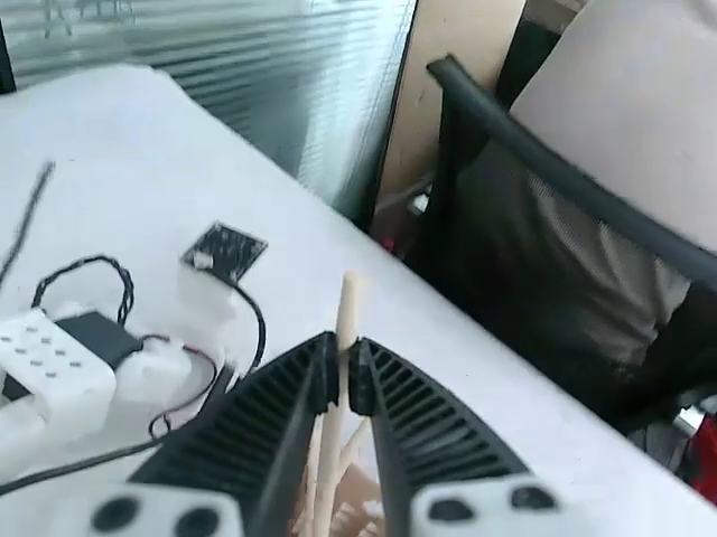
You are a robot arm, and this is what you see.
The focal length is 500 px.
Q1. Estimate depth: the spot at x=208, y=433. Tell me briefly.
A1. Roughly 93mm.

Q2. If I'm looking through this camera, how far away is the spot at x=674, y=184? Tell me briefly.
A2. Approximately 565mm.

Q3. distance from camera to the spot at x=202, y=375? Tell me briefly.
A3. Around 393mm.

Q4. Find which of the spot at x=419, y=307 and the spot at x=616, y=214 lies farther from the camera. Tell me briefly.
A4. the spot at x=419, y=307

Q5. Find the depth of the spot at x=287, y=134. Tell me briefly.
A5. 1021mm or so.

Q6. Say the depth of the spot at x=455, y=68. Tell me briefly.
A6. Its depth is about 509mm.

